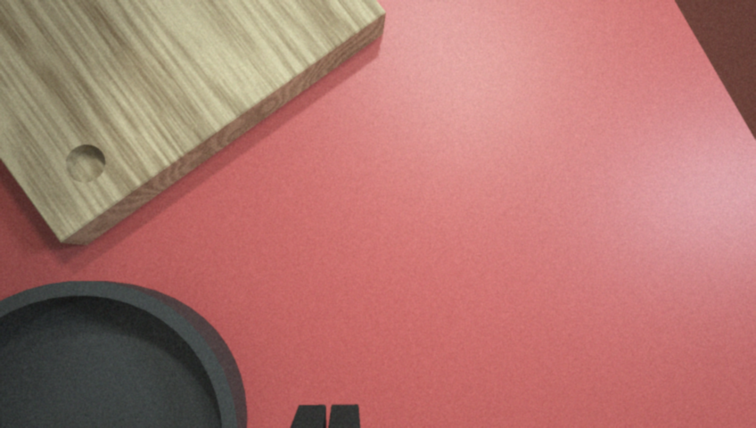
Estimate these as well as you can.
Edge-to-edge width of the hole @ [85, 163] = 12 millimetres
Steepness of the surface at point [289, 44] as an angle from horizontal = 0°
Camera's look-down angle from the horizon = 83°
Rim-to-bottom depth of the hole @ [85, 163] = 5 millimetres
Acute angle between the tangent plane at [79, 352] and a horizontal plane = 0°
